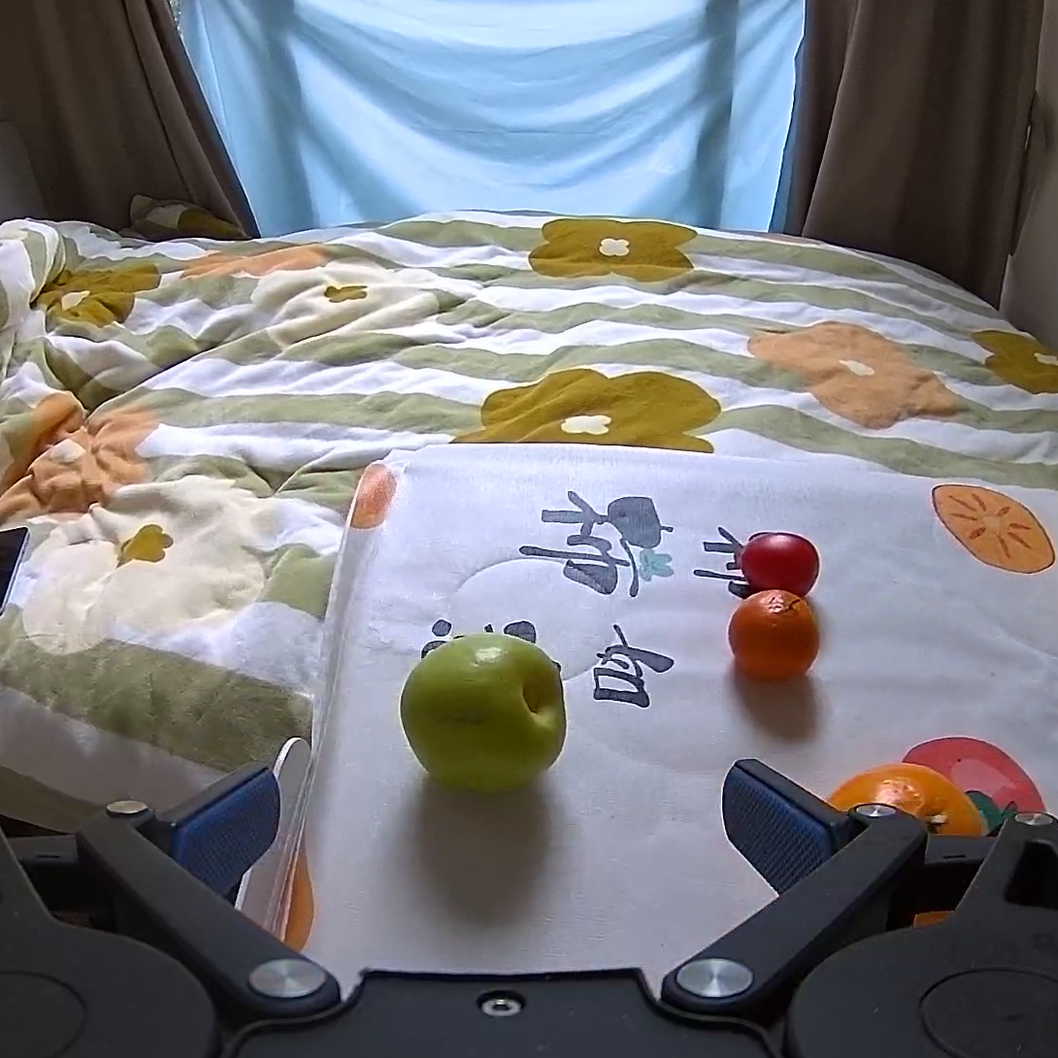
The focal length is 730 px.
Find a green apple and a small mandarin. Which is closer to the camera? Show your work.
Green apple: at (483, 713), depth: about 21.3 cm
Small mandarin: at (773, 634), depth: about 26.0 cm
Depths: 21.3 < 26.0
Answer: green apple
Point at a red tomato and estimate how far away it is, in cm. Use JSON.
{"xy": [779, 563], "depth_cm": 29.3}
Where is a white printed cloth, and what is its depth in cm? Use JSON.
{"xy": [902, 632], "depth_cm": 28.9}
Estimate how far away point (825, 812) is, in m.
0.102
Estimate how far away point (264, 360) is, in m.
0.859
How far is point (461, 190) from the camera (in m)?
1.367
